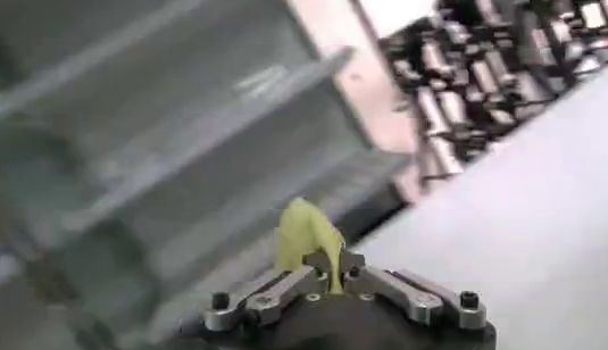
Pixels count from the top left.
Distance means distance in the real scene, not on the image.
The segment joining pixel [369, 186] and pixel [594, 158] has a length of 0.65 metres.
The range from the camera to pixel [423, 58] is 1.24 metres.
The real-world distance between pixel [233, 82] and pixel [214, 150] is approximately 0.26 metres.
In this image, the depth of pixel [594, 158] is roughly 0.48 metres.
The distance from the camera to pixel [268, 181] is 1.41 metres.
